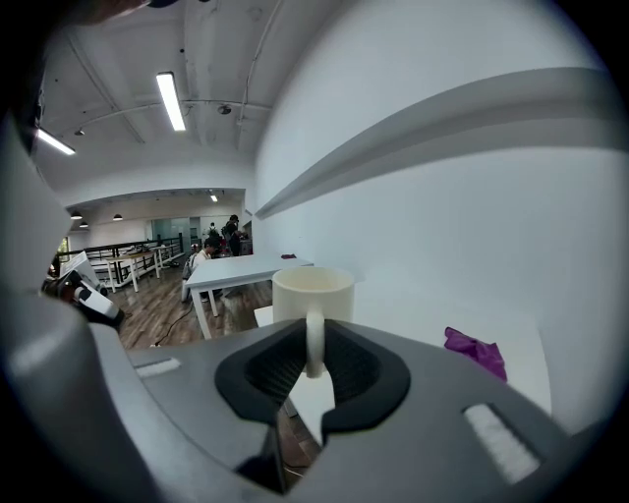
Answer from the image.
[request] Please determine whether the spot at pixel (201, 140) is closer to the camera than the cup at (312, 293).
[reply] No
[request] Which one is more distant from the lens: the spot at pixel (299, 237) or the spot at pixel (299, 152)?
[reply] The spot at pixel (299, 237)
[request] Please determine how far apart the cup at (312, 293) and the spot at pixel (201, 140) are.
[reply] 4.116 m
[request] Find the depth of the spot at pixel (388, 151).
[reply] 0.600 m
